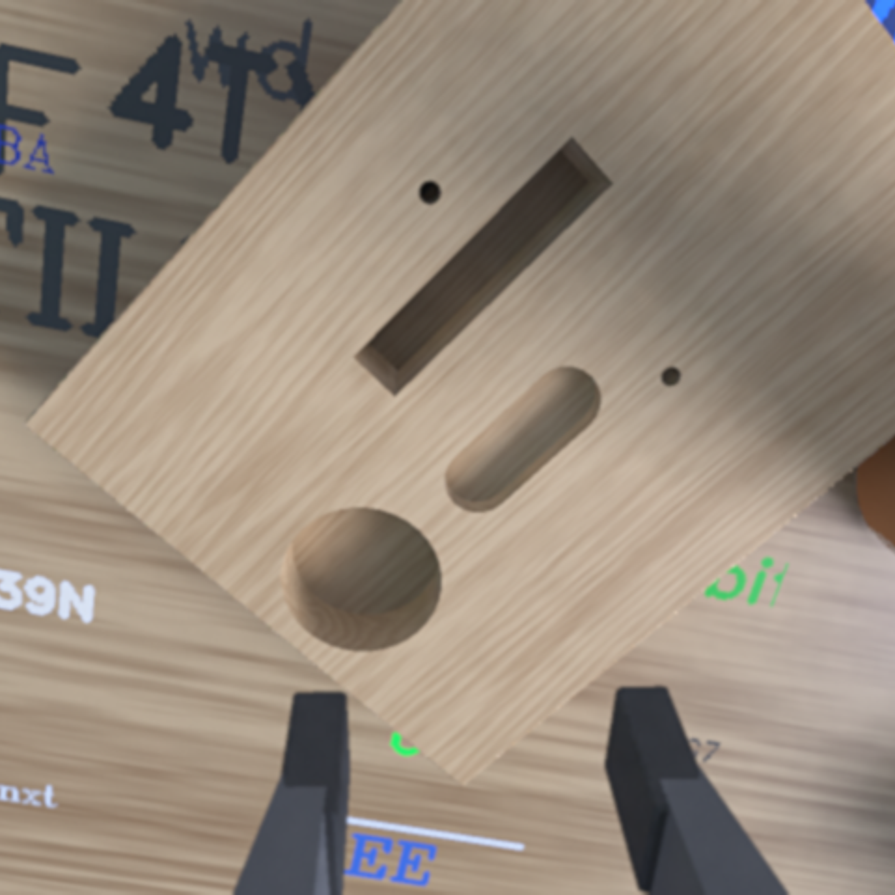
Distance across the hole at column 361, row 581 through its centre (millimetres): 36
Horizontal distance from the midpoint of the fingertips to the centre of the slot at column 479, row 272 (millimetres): 49
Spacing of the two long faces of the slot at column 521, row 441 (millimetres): 15
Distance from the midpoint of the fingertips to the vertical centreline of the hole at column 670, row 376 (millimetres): 53
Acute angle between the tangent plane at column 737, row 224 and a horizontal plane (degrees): 0
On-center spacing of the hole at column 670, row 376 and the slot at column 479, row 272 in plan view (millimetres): 46
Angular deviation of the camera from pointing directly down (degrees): 19
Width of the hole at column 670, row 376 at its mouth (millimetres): 4
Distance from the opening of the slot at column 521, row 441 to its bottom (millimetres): 6
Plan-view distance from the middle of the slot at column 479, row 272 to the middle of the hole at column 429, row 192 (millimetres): 18
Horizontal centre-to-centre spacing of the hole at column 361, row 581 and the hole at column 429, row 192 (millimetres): 85
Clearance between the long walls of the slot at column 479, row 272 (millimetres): 12
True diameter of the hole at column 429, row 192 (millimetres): 5
